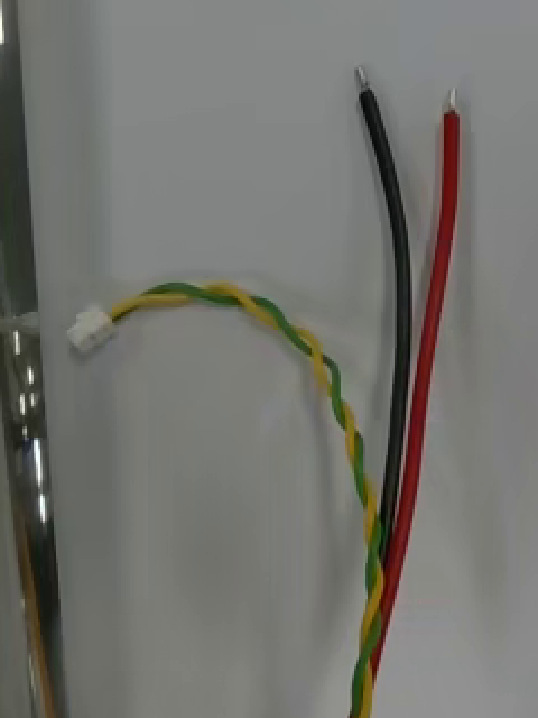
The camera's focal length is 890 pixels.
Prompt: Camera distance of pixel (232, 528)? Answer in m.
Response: The distance between the camera and pixel (232, 528) comes out to 0.125 metres.

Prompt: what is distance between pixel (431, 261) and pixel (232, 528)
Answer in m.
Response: In the real scene, pixel (431, 261) and pixel (232, 528) are separated by 0.046 metres, point to point.

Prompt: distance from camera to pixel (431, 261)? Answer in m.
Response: From the lens, pixel (431, 261) is about 0.115 metres away.

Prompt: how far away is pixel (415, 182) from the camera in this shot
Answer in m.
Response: The distance from the camera to pixel (415, 182) is 0.114 metres.

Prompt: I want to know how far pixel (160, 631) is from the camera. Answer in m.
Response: Measured from the camera, pixel (160, 631) is 0.129 metres away.

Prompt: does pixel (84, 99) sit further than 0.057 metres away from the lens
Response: Yep.

